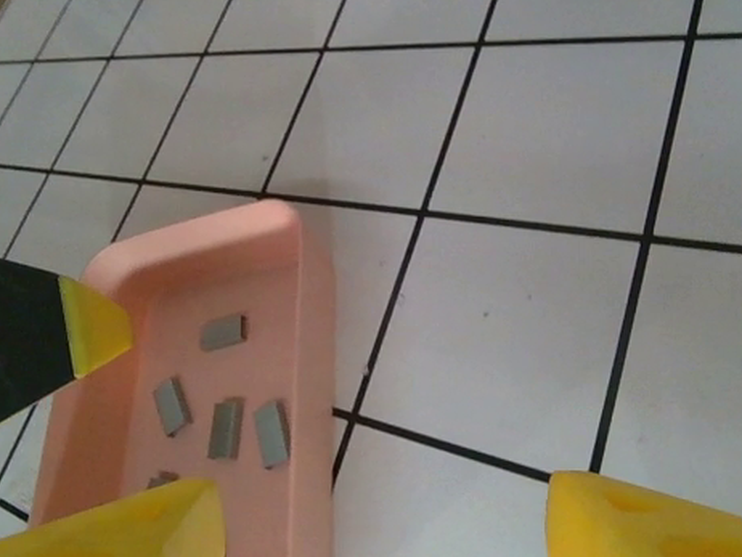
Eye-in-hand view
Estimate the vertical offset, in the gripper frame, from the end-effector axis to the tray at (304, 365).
down 8 centimetres
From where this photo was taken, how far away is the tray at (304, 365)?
26 centimetres
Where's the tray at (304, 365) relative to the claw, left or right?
left
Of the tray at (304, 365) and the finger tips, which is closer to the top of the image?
the tray at (304, 365)
